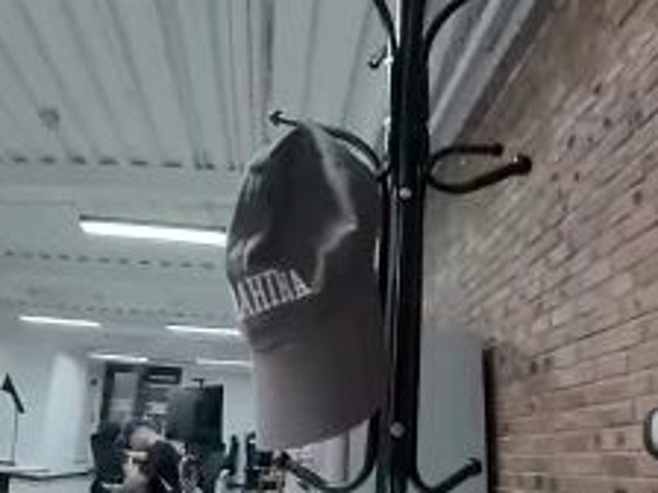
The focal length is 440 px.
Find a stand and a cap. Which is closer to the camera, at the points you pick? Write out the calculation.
Stand: pixel (409, 230), depth ≈ 45.7 cm
Cap: pixel (304, 280), depth ≈ 32.1 cm
Depths: 32.1 < 45.7
Closer: cap
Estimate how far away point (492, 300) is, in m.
1.57
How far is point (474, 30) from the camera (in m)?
1.47
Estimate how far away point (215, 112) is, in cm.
246.4
